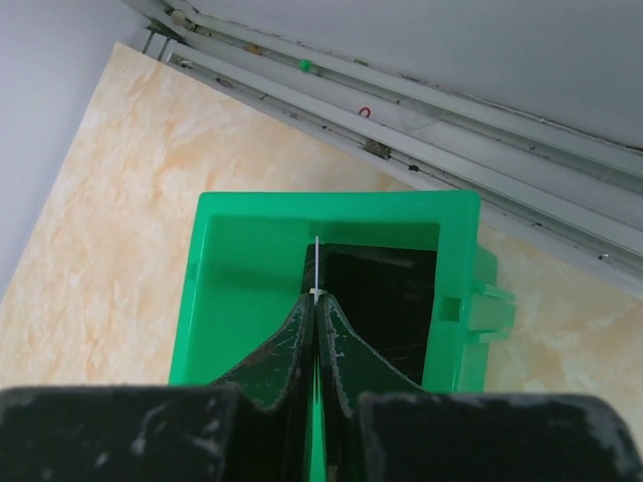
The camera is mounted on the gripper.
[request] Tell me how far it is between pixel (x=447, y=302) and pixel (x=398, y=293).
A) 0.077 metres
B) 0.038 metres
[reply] A) 0.077 metres
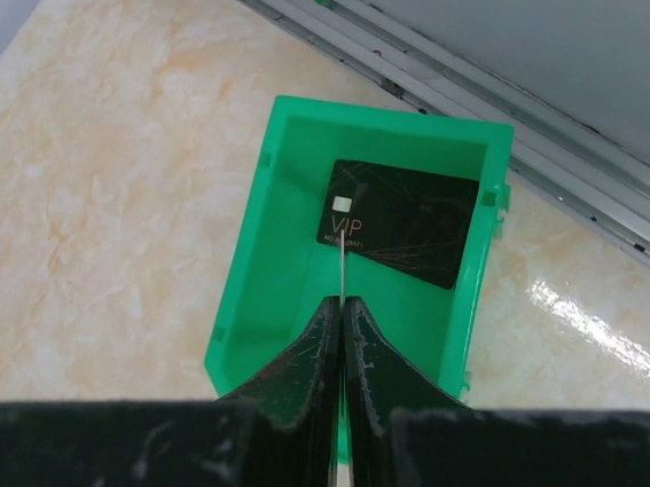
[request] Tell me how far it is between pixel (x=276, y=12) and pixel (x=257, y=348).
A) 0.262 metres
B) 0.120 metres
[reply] A) 0.262 metres
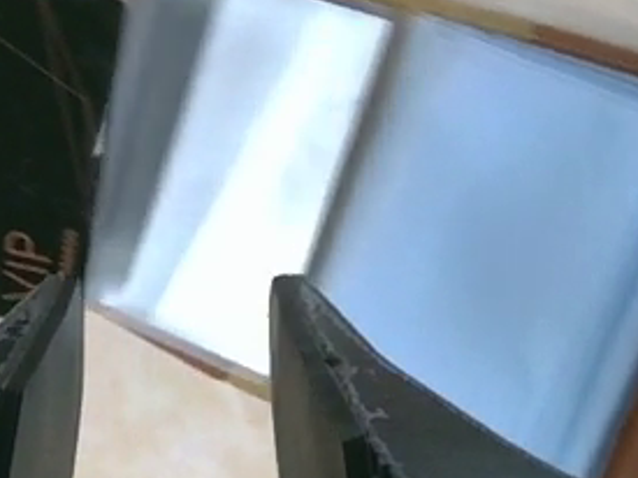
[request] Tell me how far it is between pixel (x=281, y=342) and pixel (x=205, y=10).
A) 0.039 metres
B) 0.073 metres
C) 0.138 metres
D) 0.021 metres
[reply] C) 0.138 metres
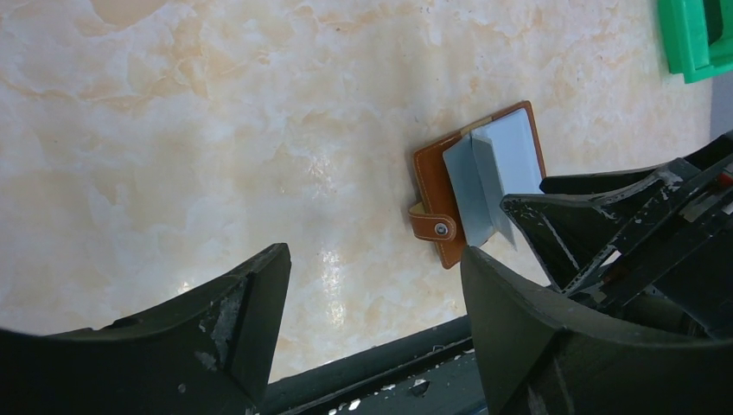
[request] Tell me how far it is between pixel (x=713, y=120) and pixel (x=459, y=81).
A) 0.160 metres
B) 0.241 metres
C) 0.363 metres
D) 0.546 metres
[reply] D) 0.546 metres
